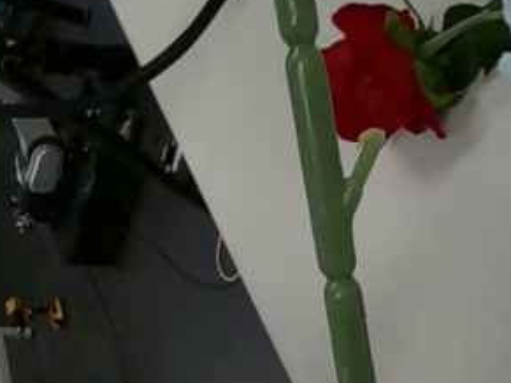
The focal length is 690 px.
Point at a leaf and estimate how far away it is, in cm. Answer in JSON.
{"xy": [466, 57], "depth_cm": 38.0}
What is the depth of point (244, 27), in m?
0.61
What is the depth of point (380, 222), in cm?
44.7
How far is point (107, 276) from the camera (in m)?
2.63
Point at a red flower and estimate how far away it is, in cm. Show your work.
Location: (367, 76)
Opposite edges: (366, 6), (390, 134)
Span in pixels = sqrt((390 - 366)^2 + (134 - 6)^2) = 130 px
True span ≈ 7.3 cm
Distance from the camera = focal length * true span / span in pixels = 690 * 7.3 / 130 = 38.7 cm
